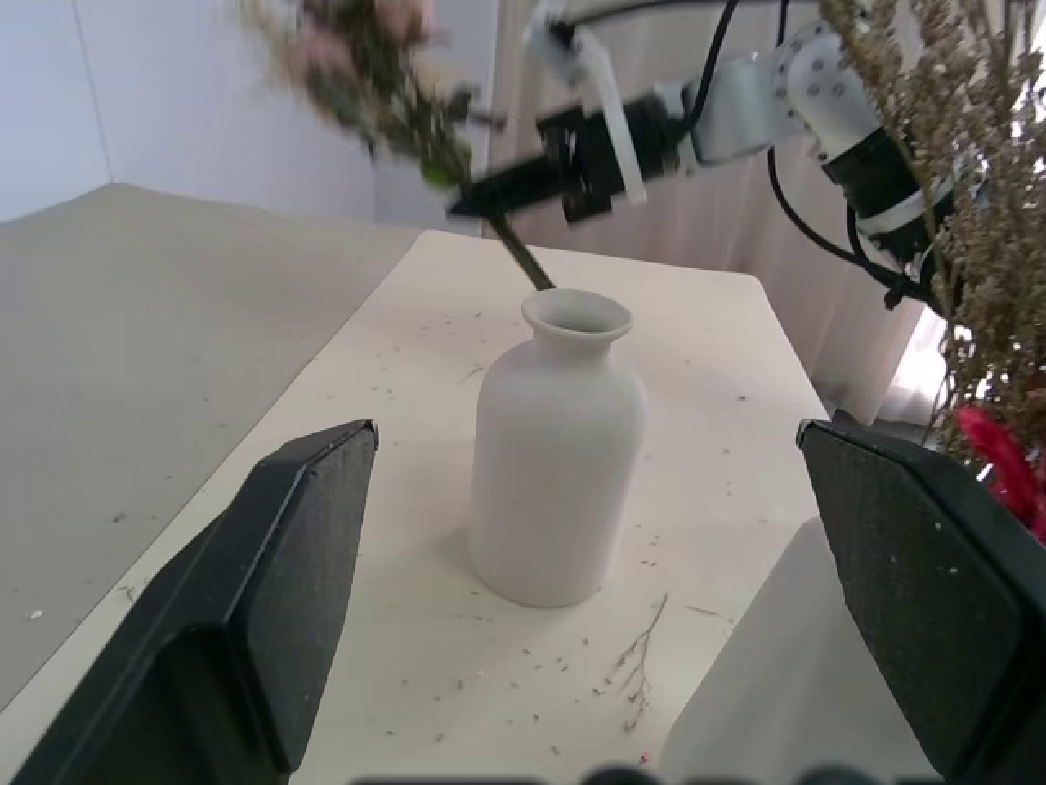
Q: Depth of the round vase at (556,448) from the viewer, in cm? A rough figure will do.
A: Approximately 26 cm
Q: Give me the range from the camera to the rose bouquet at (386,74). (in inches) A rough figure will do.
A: Approximately 13 in
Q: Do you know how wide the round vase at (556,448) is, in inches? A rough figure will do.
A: Approximately 3 in
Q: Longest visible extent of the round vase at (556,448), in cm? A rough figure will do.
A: Approximately 15 cm
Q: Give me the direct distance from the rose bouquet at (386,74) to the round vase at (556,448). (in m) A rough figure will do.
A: Approximately 0.22 m
